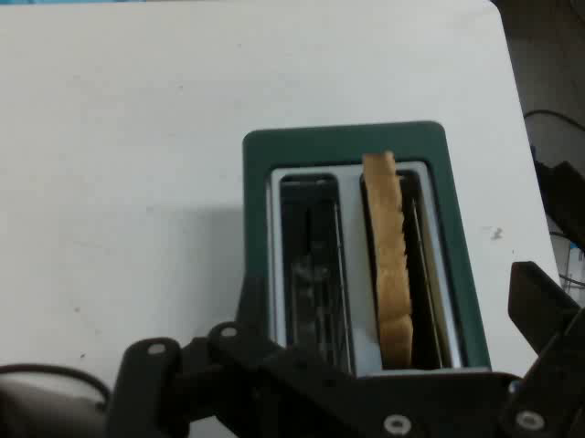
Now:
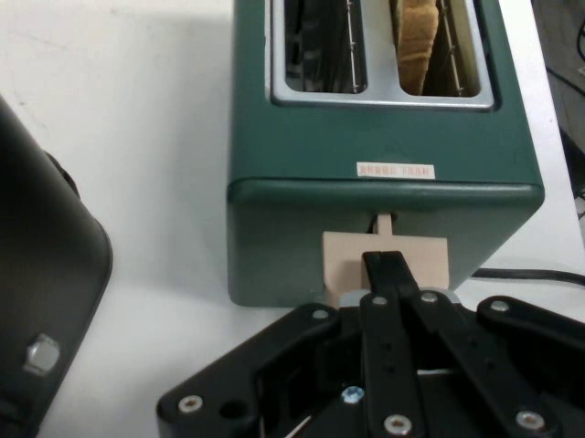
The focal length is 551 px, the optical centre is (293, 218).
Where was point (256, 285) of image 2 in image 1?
out of view
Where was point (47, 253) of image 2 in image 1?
out of view
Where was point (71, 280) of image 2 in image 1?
out of view
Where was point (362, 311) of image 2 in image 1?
out of view
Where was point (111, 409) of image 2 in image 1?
out of view
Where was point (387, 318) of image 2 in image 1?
out of view
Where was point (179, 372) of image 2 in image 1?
out of view
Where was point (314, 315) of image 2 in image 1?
out of view
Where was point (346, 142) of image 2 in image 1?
out of view
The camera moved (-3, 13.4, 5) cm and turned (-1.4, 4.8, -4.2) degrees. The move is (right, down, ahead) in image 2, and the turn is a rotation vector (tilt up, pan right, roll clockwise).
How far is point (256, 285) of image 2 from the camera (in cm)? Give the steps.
Match in image 1: out of view, so can't triangulate
Depth by eye ≈ 30.4 cm
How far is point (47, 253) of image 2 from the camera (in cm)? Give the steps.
Match in image 1: out of view, so can't triangulate
Depth by eye ≈ 26.2 cm
